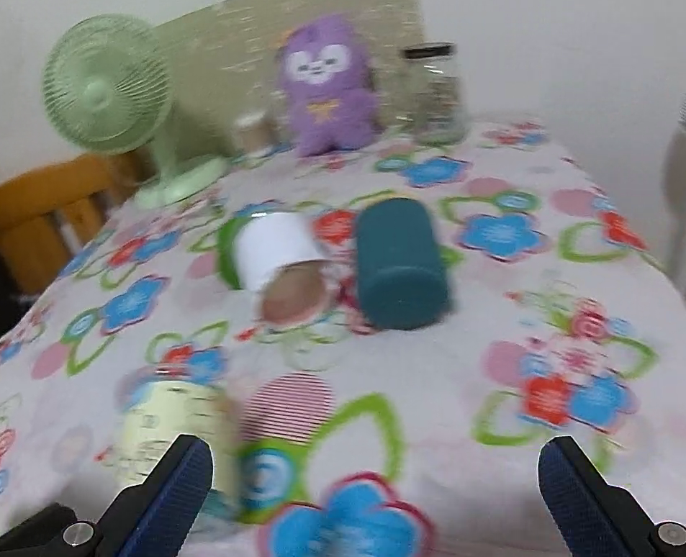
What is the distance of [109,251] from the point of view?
0.567m

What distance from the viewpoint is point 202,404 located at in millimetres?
206

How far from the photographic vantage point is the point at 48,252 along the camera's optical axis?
0.915 meters

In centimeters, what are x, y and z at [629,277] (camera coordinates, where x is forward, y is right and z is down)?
(28.7, 21.7, -0.5)

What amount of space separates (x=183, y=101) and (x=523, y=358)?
0.732 metres

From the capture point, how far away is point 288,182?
0.592 m

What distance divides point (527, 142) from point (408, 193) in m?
0.209

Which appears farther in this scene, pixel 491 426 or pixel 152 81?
pixel 152 81

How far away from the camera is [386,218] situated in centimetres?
31.9

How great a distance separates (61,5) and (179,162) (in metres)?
0.437

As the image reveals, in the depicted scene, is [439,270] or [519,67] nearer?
[439,270]

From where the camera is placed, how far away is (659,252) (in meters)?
0.771

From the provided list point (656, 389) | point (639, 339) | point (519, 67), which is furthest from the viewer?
point (519, 67)

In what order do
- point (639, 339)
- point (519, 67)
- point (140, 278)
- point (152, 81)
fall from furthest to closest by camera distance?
point (519, 67) → point (152, 81) → point (140, 278) → point (639, 339)

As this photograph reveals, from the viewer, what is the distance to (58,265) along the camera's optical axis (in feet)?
3.075

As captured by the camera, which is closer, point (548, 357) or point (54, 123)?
point (548, 357)

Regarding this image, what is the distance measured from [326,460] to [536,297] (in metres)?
0.184

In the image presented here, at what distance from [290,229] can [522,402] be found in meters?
0.199

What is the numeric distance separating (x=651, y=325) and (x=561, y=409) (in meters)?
0.100

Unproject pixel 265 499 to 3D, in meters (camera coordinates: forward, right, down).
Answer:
(0.215, -0.043, 0.117)

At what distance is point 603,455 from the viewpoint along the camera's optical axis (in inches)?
7.24

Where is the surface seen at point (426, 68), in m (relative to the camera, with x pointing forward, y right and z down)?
(0.538, 0.106, -0.283)

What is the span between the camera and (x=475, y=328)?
285 millimetres
